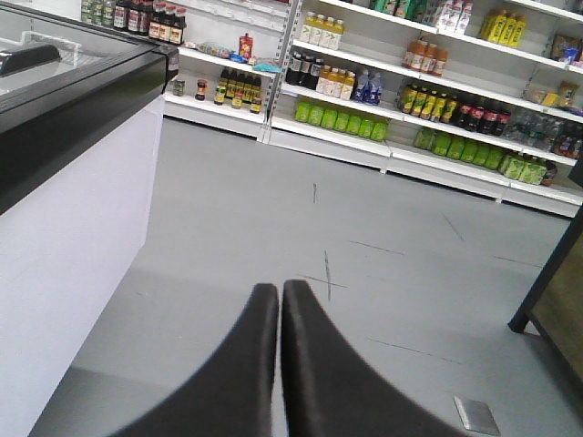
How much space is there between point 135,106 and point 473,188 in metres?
2.999

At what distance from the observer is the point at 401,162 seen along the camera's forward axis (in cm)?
319.1

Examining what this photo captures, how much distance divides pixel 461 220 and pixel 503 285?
68.0cm

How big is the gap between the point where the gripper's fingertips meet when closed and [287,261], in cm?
173.5

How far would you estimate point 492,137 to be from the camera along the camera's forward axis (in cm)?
325.8

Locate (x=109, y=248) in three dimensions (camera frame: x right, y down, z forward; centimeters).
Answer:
(-31.8, 9.1, 84.2)

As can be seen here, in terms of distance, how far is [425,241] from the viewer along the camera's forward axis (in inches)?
93.00

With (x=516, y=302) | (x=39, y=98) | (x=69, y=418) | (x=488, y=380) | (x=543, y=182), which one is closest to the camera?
(x=39, y=98)

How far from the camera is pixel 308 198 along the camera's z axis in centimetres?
248.5

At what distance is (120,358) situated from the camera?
120.3 cm

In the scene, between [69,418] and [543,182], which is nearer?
[69,418]

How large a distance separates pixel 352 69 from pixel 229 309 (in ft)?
7.455

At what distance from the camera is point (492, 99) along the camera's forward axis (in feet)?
10.759

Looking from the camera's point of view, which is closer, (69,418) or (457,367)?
(69,418)

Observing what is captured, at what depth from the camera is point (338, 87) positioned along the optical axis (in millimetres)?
3054

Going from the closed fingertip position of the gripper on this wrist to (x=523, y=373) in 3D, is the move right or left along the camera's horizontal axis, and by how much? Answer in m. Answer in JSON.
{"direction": "right", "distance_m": 0.848}

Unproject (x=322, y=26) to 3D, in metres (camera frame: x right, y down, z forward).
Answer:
(0.267, -1.113, 2.908)

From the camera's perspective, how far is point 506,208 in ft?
10.505

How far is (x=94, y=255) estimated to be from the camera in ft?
2.475

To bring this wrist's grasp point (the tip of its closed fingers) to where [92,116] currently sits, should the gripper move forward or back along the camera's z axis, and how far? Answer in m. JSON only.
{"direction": "forward", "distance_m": 0.444}

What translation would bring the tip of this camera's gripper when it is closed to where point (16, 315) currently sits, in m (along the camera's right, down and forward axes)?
(-0.304, 0.104, 0.402)

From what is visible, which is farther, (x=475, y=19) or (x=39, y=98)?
(x=475, y=19)

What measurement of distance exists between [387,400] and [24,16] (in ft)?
3.378

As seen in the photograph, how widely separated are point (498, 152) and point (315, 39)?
63.28 inches

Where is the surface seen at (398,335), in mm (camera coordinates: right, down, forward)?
(417, 483, 1599)

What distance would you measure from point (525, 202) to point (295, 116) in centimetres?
178.2

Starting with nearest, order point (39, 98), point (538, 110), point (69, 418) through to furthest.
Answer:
point (39, 98)
point (69, 418)
point (538, 110)
